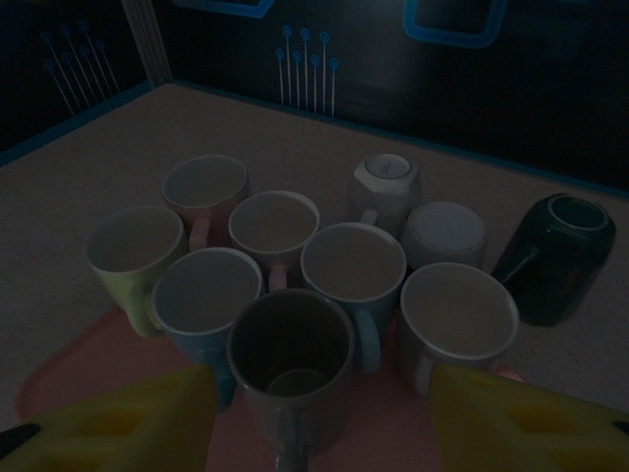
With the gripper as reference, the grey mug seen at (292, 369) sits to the left.
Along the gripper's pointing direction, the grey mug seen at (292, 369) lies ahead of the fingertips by 0.176 m.
